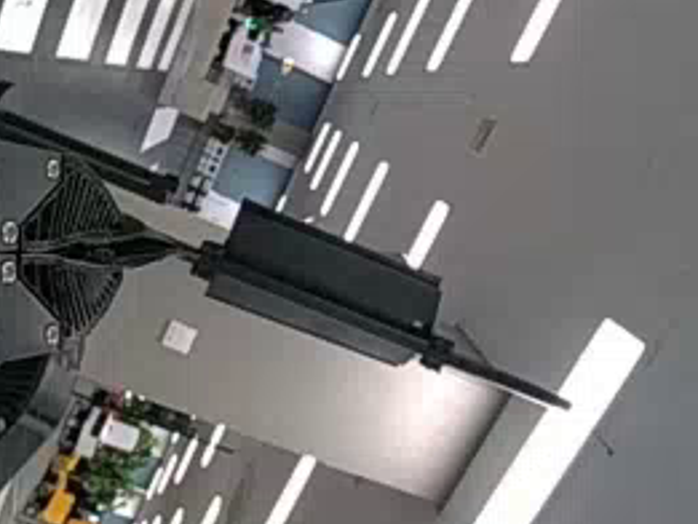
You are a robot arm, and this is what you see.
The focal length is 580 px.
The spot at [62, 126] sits 3.34 m from the camera.
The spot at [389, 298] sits 1.82 m from the camera.
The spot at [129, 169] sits 2.50 m from the camera.
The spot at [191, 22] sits 5.89 m from the camera.
